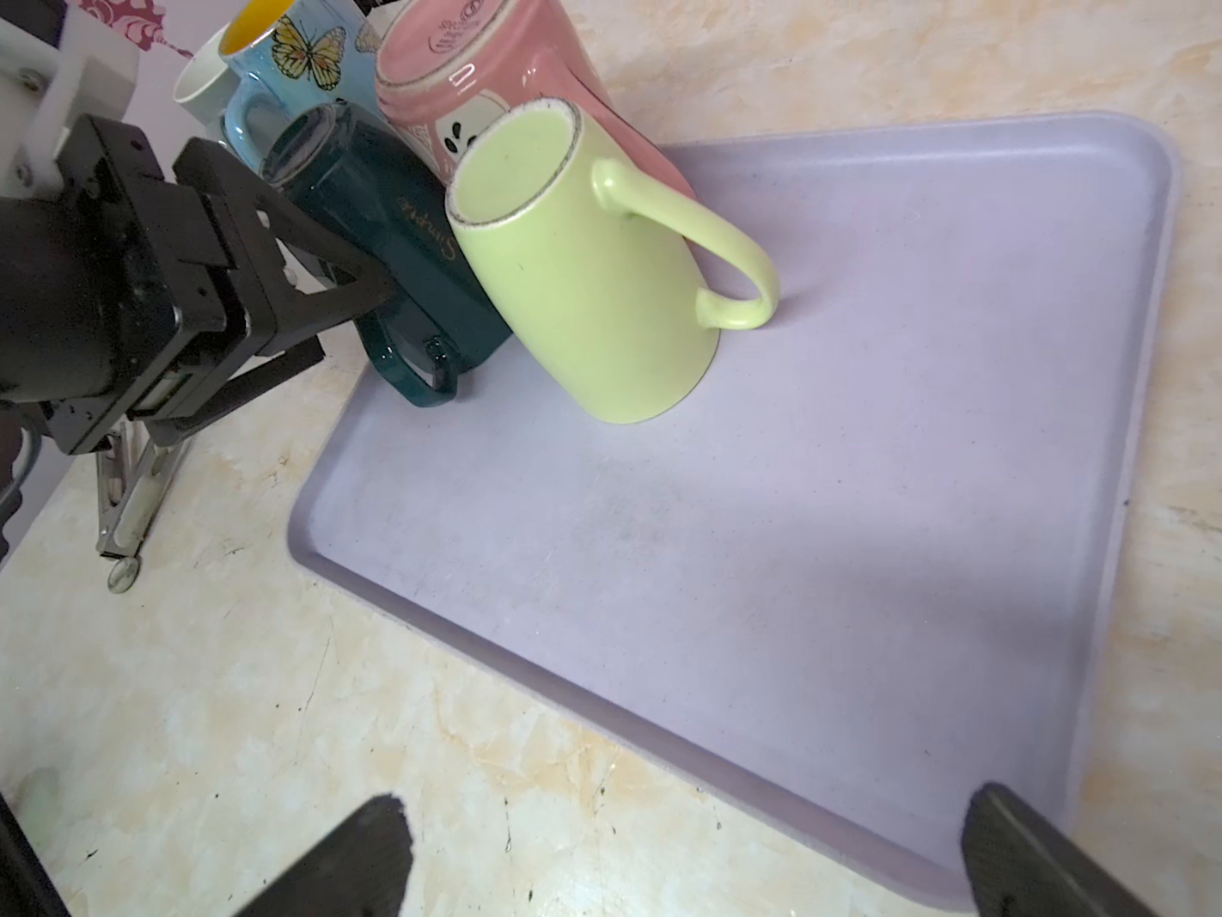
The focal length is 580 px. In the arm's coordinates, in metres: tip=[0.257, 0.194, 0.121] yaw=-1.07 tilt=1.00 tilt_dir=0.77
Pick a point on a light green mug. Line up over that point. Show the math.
Light green mug: at (567, 227)
Spot straight below the gripper: (817, 826)
Error right in the image ≈ -0.048 m
Error up in the image ≈ 0.165 m
Image right, in the arm's axes = (cos(yaw), sin(yaw)) = (cos(-1.07), sin(-1.07)) = (0.480, -0.877)
Image up, in the arm's axes = (-sin(yaw), cos(yaw)) = (0.877, 0.480)
Move = error right · image right + error up · image up = -0.048 · (0.480, -0.877) + 0.165 · (0.877, 0.480) = (0.122, 0.121) m
New position = tip + move = (0.257, 0.194) + (0.122, 0.121) = (0.379, 0.315) m
Length of the move = √(0.122² + 0.121²) = 0.172 m
Lined up already (within 0.02 m)? 0.172 ≥ 0.02, so no
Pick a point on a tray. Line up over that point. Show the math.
Tray: at (797, 577)
Spot straight below the gripper: (817, 826)
Error right in the image ≈ -0.001 m
Error up in the image ≈ 0.078 m
Image right, in the arm's axes = (cos(yaw), sin(yaw)) = (cos(-1.07), sin(-1.07)) = (0.480, -0.877)
Image up, in the arm's axes = (-sin(yaw), cos(yaw)) = (0.877, 0.480)
Move = error right · image right + error up · image up = -0.001 · (0.480, -0.877) + 0.078 · (0.877, 0.480) = (0.068, 0.038) m
New position = tip + move = (0.257, 0.194) + (0.068, 0.038) = (0.325, 0.232) m
Length of the move = √(0.068² + 0.038²) = 0.078 m
Lined up already (within 0.02 m)? 0.078 ≥ 0.02, so no
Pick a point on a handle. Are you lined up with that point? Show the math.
Handle: at (631, 195)
Spot straight below the gripper: (817, 826)
Error right in the image ≈ -0.026 m
Error up in the image ≈ 0.174 m
Image right, in the arm's axes = (cos(yaw), sin(yaw)) = (cos(-1.07), sin(-1.07)) = (0.480, -0.877)
Image up, in the arm's axes = (-sin(yaw), cos(yaw)) = (0.877, 0.480)
Move = error right · image right + error up · image up = -0.026 · (0.480, -0.877) + 0.174 · (0.877, 0.480) = (0.140, 0.106) m
New position = tip + move = (0.257, 0.194) + (0.140, 0.106) = (0.397, 0.300) m
Length of the move = √(0.140² + 0.106²) = 0.176 m
Lined up (within 0.02 m)? 0.176 ≥ 0.02, so no
